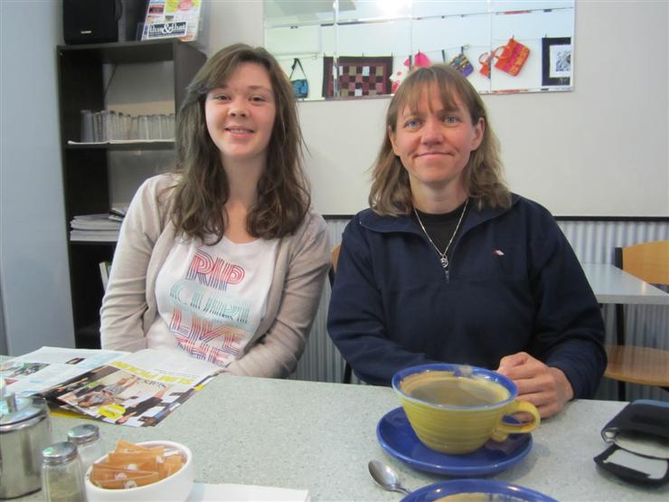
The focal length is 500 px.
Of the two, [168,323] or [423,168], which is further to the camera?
[168,323]

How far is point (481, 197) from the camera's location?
45.7 inches

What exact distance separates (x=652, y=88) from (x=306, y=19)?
169 centimetres

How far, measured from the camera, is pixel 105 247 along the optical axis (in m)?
2.83

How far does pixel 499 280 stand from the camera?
1.07m

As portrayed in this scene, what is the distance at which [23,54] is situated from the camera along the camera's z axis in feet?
7.63

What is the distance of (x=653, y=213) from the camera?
91.5 inches

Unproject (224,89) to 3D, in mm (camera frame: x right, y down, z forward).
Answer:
(-288, -424, 1301)

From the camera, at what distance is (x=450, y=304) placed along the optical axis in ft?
3.52

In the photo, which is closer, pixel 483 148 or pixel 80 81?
pixel 483 148

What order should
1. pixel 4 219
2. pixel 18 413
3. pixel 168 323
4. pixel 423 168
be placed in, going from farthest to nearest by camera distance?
1. pixel 4 219
2. pixel 168 323
3. pixel 423 168
4. pixel 18 413

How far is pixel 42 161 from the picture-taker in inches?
95.6

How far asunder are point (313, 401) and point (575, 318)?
593 mm

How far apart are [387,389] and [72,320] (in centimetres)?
232

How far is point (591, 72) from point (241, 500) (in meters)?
2.45

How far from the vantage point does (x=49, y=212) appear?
248cm

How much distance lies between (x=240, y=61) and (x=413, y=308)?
780 millimetres

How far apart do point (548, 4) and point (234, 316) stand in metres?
2.09

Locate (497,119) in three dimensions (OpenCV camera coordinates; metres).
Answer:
(0.80, -0.64, 2.42)

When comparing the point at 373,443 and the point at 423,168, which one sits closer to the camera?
the point at 373,443

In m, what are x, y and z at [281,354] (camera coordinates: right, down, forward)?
(-0.13, 0.26, 1.24)

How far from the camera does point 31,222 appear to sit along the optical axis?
7.79 feet

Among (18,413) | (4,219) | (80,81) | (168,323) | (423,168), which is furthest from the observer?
(80,81)
